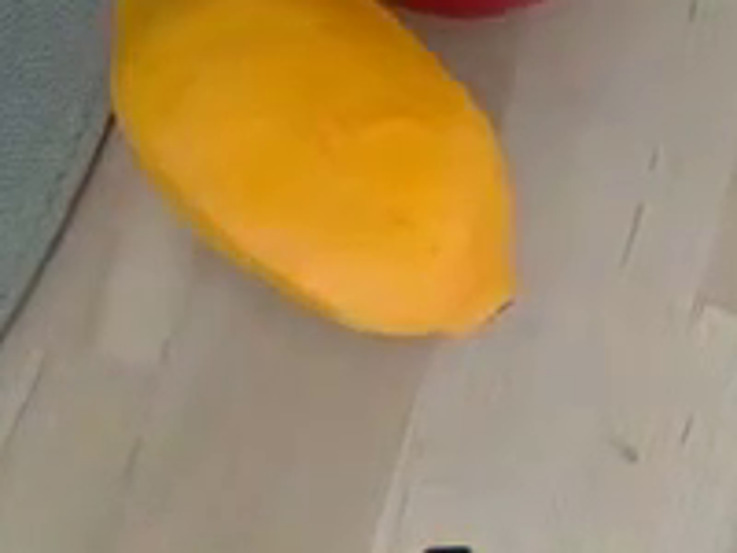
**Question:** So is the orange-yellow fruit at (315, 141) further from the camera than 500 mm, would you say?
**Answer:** No

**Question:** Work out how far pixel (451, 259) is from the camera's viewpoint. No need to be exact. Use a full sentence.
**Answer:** The distance between the lens and pixel (451, 259) is 198 mm.

